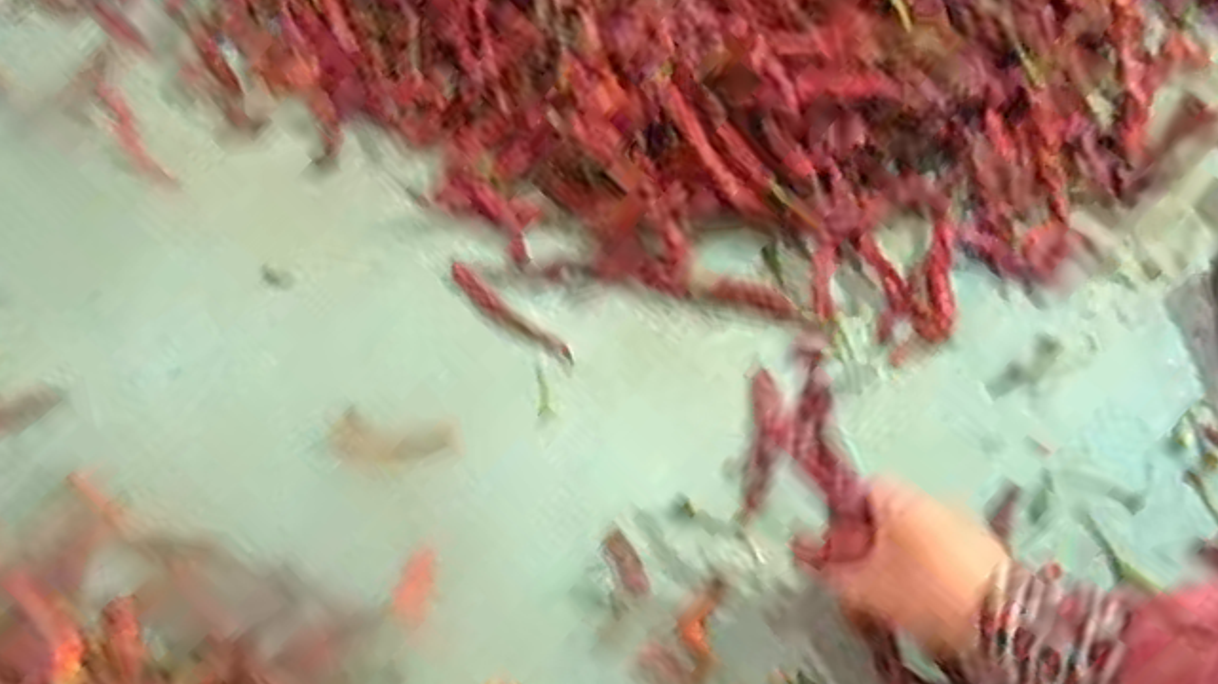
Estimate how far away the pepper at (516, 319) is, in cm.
64.9
